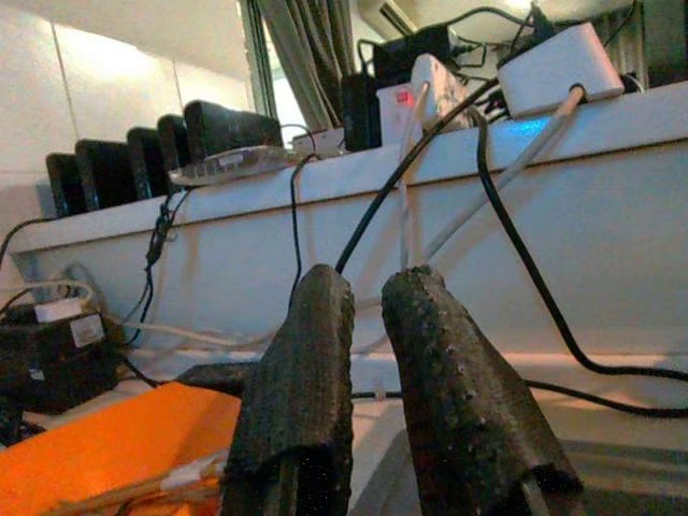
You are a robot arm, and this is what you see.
So how far away from us is the spot at pixel <613, 112> in this picture?
a) 29.5 cm
b) 54.4 cm
c) 8.7 cm
d) 16.0 cm
a)
Roughly how much farther back than the spot at pixel <72, 399> is the spot at pixel <17, 206>?
a) 18.4 cm
b) 11.5 cm
c) 7.2 cm
a)
How far apart, point to point, are the spot at pixel <148, 185> and the spot at pixel <17, 206>?
a) 19.0 cm
b) 38.9 cm
c) 13.3 cm
d) 27.2 cm
d)
What's the depth to the spot at pixel <470, 147>?
a) 53.2 cm
b) 127.7 cm
c) 34.3 cm
d) 82.4 cm
c)
How far off is the spot at pixel <266, 359> from whoever took this picture?
a) 18.2 cm
b) 11.6 cm
c) 7.4 cm
c)
ok so the spot at pixel <148, 185> and the spot at pixel <2, 447>, which one is further away from the camera in this shot
a) the spot at pixel <148, 185>
b) the spot at pixel <2, 447>
a)
The spot at pixel <470, 147> is how far from the spot at pixel <613, 112>?
a) 16.8 cm
b) 5.8 cm
c) 9.9 cm
d) 3.4 cm
c)
